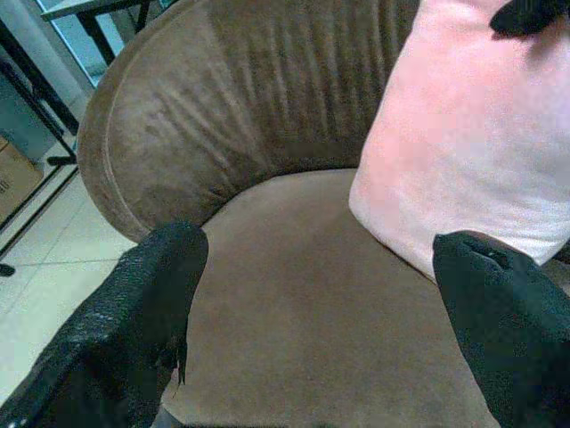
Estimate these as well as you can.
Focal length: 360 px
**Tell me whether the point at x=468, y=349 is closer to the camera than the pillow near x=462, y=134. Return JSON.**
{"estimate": true}

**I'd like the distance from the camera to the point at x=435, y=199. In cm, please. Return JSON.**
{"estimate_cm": 40.2}

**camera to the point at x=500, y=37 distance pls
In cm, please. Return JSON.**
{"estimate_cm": 30.2}

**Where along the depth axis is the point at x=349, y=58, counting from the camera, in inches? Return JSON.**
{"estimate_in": 23.4}

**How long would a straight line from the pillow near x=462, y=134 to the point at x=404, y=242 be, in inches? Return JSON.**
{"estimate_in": 6.7}

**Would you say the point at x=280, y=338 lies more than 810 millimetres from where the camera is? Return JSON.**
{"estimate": false}

